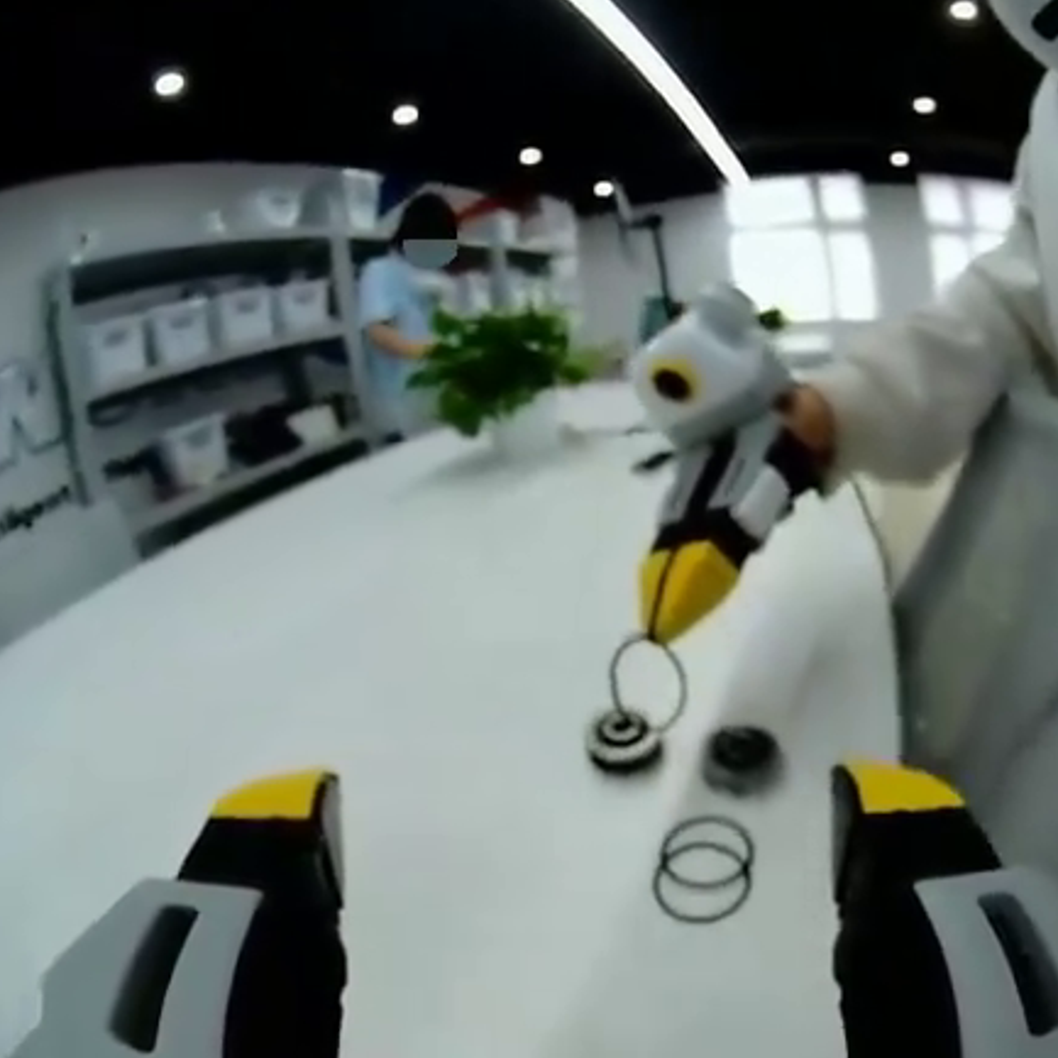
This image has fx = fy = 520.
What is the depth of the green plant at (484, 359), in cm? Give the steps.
Actual span ≈ 28.3 cm
Endpoints: (425, 388), (564, 320)
Apparent span = √((564 − 425)² + (388 − 320)²) = 155 px
Distance = focal length × actual span ÷ apparent span = 520 × 28.3 ÷ 155 = 94.9 cm
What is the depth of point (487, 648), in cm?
39.9
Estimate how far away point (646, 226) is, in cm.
205.7
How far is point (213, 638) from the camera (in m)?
0.460
